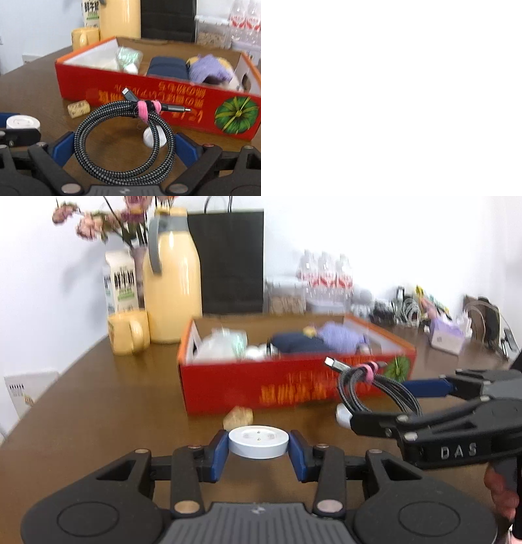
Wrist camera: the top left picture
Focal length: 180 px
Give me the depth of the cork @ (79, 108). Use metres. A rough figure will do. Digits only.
0.27
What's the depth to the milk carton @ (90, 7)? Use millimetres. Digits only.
643
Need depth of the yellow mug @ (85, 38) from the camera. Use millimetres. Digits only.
528
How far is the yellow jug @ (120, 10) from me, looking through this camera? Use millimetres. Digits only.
520
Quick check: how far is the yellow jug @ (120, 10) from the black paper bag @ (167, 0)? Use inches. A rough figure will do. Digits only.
7
